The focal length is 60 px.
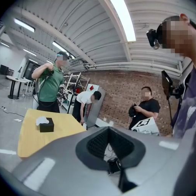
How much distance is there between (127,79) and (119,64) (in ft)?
2.03

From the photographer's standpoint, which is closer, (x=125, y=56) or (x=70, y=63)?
(x=125, y=56)

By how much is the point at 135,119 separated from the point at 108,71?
2289mm

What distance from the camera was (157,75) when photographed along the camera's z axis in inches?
48.30

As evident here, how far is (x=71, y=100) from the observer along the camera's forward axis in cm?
210.5

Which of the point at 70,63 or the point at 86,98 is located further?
the point at 70,63

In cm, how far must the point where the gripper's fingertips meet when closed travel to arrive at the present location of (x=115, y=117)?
192.8

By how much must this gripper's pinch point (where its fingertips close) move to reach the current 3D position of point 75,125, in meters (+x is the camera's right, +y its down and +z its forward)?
(-0.300, 0.272, 0.530)

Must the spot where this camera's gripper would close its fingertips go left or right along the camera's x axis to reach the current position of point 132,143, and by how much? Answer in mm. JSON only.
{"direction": "right", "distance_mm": 18}

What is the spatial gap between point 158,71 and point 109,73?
1881 mm

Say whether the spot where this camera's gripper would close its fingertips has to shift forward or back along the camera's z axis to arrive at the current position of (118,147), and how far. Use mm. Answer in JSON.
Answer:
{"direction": "back", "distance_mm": 35}

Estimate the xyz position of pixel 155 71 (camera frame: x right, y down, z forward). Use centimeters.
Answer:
(174.8, -84.0, 118.5)

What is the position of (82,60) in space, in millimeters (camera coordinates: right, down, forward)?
(-964, -2128, 2991)

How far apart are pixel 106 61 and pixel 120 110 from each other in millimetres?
2309

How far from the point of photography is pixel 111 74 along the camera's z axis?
91.25 inches

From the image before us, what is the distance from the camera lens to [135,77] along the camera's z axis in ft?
5.56

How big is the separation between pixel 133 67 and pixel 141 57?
1.515 ft

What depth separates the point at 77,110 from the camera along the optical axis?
5.110ft

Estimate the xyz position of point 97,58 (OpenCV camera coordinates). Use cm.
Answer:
(-9.4, -188.8, 242.9)

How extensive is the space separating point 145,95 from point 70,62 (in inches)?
185.23

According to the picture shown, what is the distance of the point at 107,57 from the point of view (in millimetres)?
2163

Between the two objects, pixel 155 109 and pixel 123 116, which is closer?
pixel 155 109

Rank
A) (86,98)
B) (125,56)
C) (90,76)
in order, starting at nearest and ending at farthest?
(86,98)
(125,56)
(90,76)

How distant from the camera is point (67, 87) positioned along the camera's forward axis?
10.784 feet

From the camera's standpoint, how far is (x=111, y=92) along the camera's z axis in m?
2.15

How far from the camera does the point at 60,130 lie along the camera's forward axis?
46.4 cm

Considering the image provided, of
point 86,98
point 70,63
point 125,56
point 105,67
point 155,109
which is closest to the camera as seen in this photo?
point 155,109
